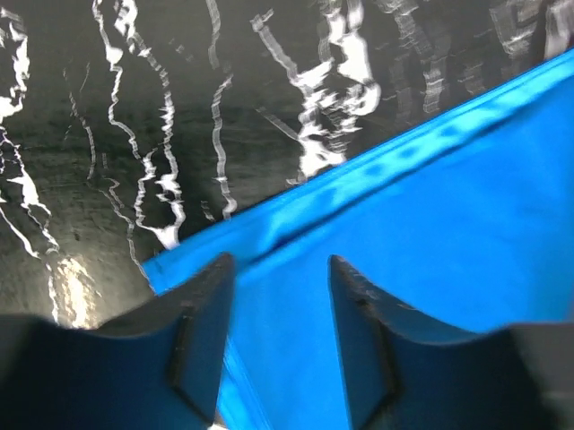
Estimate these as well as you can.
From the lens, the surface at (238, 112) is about 200 millimetres away.
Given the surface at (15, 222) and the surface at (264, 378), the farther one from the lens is the surface at (264, 378).
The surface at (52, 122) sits 169 millimetres from the camera.
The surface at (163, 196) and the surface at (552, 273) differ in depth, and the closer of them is the surface at (163, 196).
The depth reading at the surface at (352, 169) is 227 millimetres.
